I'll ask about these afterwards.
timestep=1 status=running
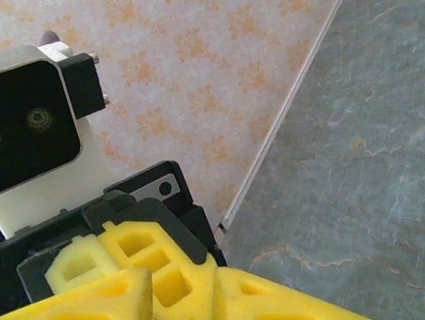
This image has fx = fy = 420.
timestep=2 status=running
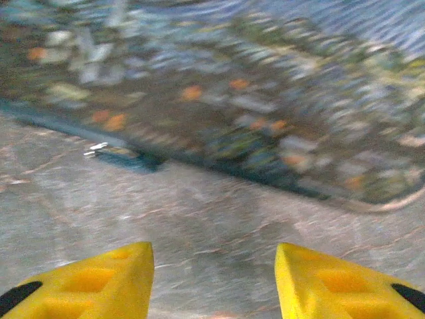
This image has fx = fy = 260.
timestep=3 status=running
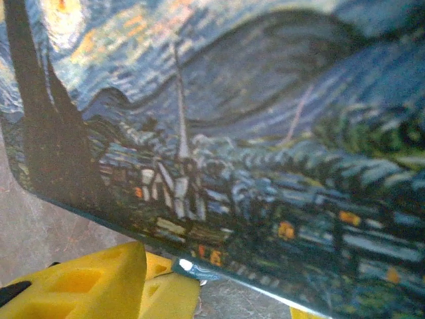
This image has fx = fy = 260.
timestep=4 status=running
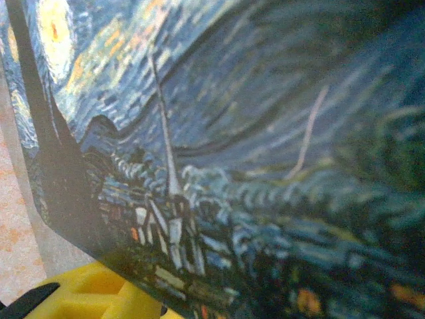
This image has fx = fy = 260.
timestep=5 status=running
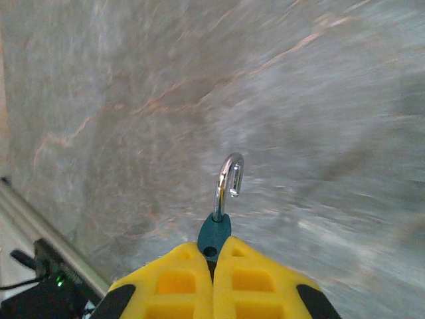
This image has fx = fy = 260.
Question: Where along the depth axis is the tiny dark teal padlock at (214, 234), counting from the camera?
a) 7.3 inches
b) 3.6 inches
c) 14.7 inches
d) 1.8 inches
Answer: b

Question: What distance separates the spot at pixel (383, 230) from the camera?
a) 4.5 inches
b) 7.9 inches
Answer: a

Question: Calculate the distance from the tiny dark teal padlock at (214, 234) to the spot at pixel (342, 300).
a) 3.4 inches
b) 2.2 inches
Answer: a

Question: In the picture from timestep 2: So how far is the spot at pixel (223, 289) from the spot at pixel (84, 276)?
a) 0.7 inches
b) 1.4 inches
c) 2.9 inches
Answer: c

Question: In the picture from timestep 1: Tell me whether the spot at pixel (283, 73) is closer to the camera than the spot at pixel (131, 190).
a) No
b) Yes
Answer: a

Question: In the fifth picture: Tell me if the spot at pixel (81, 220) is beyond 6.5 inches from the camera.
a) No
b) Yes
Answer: b

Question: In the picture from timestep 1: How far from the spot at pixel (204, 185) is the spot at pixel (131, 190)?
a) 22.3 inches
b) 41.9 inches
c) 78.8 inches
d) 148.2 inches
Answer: a

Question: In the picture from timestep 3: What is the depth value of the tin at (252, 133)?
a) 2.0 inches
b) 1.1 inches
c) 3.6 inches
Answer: a

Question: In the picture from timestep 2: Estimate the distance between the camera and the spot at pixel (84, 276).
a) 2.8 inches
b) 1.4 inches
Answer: a

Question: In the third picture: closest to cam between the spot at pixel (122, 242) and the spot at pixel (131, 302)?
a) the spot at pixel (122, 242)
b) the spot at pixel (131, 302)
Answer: b

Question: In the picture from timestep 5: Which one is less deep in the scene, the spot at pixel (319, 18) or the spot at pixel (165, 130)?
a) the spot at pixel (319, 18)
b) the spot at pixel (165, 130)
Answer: a

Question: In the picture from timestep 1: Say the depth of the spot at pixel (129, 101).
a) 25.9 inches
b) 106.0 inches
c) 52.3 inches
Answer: a

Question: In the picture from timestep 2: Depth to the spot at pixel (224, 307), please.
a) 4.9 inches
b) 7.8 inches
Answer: a

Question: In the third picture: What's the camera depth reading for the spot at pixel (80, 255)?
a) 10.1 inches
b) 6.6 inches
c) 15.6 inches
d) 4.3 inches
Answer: a

